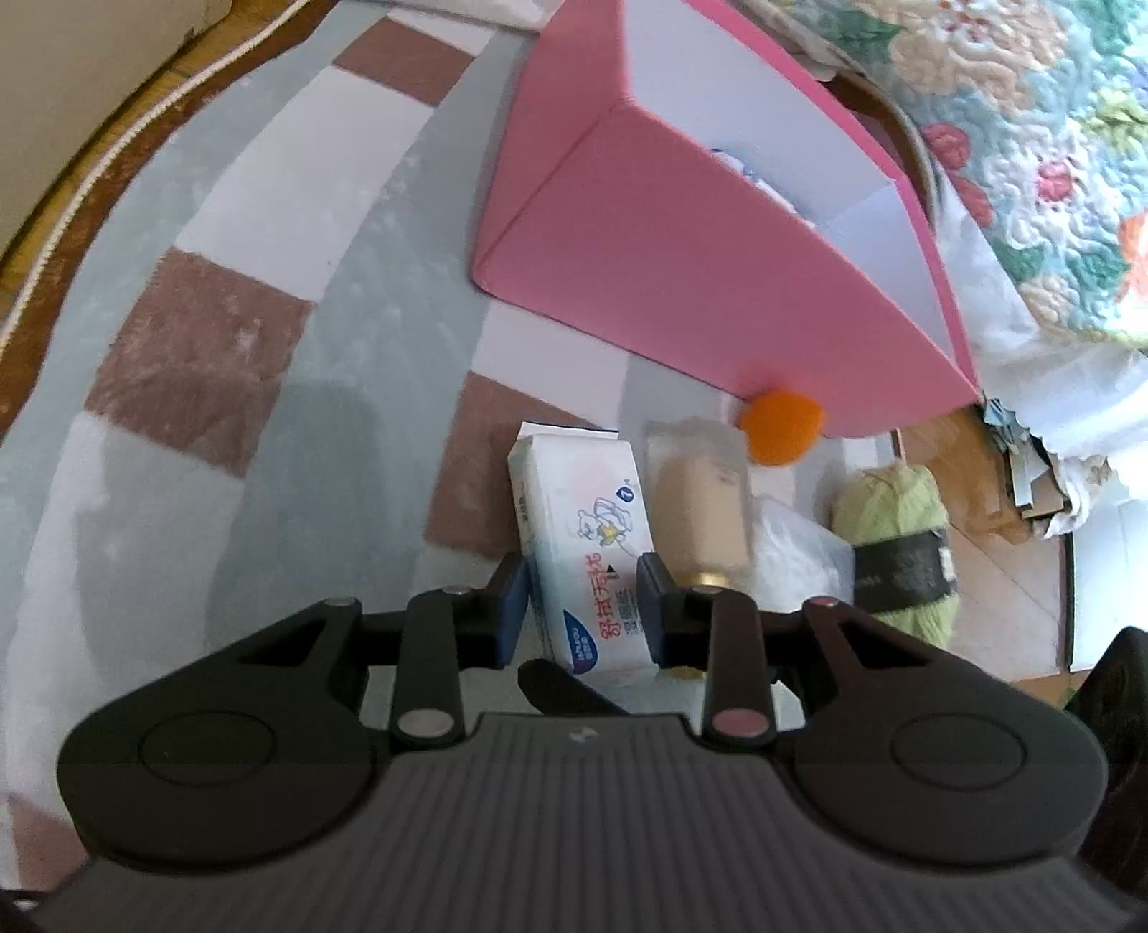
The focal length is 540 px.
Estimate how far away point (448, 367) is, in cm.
19.5
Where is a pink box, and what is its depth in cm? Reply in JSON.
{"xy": [689, 273], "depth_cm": 19.0}
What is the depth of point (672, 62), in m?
0.27
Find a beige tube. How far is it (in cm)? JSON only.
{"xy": [707, 509], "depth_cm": 20.6}
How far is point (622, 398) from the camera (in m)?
0.24
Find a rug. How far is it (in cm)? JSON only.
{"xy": [215, 344], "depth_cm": 14.7}
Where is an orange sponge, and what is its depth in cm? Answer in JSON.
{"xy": [782, 423], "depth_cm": 25.2}
